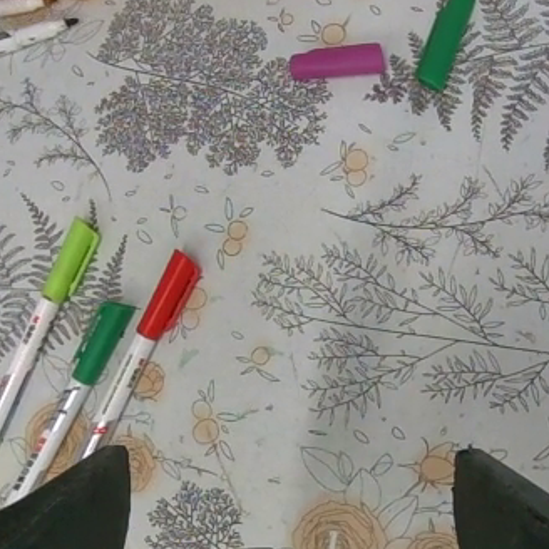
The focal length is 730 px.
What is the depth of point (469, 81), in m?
0.299
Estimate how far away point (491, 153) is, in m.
0.294
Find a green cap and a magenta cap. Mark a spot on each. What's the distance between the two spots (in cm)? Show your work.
Green cap: at (77, 245), depth: about 34.7 cm
Magenta cap: at (338, 61), depth: about 30.9 cm
Offset across the image: about 14.2 cm
Depth offset = 34.7 - 30.9 = 3.8 cm
Total distance = sqrt(offset across the image^2 + depth offset^2) = sqrt(14.2^2 + 3.8^2) = 14.7 cm
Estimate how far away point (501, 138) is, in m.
0.293
